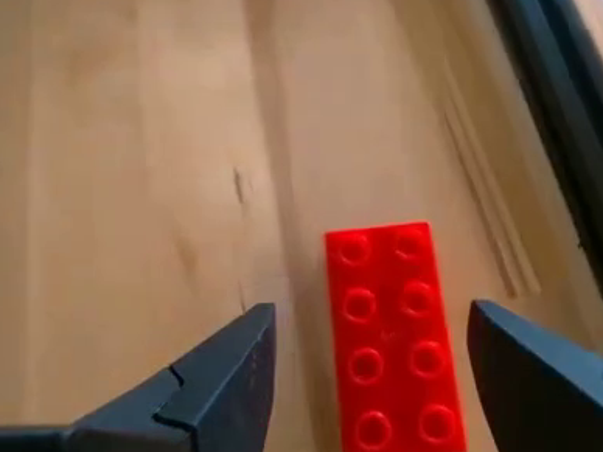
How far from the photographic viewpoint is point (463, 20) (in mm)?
204

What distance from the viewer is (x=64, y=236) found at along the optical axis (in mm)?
187

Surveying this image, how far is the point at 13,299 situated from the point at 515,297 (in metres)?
0.172

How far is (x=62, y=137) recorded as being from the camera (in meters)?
0.202

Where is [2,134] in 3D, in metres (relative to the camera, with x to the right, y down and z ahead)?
(-0.118, -0.036, 0.206)

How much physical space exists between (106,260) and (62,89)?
0.260 ft

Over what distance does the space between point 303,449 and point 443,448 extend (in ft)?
0.153

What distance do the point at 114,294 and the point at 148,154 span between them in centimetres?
5.5

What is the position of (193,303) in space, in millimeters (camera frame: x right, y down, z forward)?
(-36, 26, 173)

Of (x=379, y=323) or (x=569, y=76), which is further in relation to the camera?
(x=569, y=76)

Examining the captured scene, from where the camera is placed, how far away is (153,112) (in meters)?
0.203

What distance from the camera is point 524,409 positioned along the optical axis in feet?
0.257

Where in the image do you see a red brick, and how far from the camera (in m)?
[393,340], 0.136 m

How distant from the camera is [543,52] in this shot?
0.184m

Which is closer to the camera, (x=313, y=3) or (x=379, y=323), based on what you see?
(x=379, y=323)

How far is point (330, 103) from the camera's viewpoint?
0.196m

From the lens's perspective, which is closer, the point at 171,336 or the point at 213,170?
the point at 171,336

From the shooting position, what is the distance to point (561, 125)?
17.7 cm
